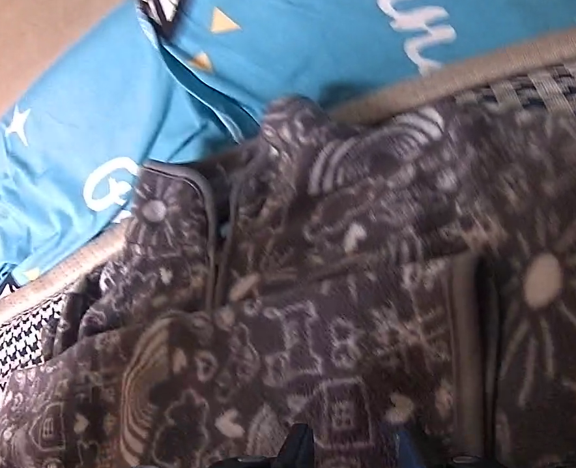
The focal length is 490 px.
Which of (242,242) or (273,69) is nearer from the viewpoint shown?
(242,242)

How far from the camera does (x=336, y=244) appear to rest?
23.6 centimetres

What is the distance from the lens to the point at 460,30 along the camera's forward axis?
29.0 centimetres

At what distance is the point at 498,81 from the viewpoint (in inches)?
10.60

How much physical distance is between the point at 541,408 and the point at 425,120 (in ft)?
0.548

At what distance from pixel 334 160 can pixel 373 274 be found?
0.302 feet

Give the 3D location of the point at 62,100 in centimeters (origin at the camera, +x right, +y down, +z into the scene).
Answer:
(-20.2, -12.5, 39.1)

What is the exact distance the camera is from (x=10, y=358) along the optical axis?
42.9cm

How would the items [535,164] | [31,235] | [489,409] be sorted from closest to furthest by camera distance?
[489,409], [535,164], [31,235]

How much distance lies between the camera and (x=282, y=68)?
33.2 cm

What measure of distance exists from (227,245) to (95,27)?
24.7 cm

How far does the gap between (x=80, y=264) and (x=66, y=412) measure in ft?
0.686

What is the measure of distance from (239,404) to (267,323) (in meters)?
0.036

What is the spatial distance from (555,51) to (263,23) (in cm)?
19.3

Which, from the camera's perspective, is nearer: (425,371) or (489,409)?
(489,409)

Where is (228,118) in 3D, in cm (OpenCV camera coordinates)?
(-4.5, -8.6, 35.2)

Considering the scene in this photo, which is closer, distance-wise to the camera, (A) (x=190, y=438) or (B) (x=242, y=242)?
(A) (x=190, y=438)

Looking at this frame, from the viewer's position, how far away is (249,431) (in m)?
0.183

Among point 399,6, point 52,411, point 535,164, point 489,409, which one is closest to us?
point 489,409

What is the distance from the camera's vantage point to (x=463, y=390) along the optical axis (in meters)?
0.132

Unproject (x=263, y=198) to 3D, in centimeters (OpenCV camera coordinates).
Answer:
(-1.5, -2.2, 29.5)

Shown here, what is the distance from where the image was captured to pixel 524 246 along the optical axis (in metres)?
0.150

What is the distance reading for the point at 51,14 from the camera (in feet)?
2.808
